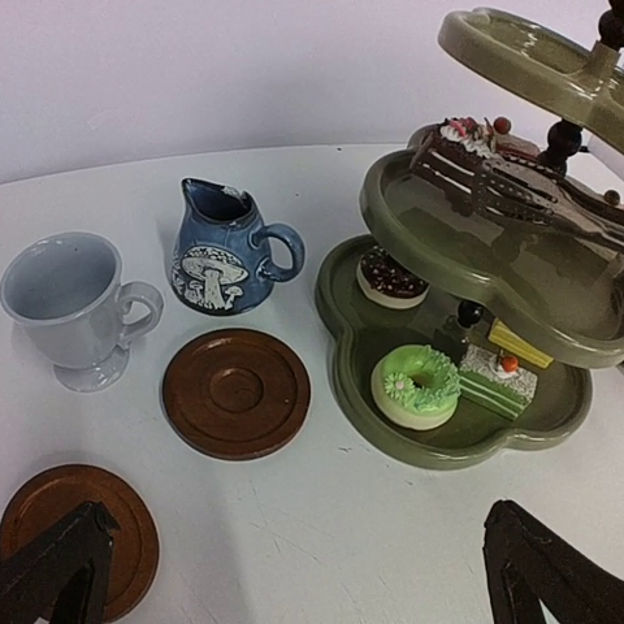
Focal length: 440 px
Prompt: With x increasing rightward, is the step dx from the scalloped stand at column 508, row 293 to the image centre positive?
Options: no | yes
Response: no

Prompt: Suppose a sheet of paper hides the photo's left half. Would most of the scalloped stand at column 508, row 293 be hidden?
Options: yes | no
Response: no

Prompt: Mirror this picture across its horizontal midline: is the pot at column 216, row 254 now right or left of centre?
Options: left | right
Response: left

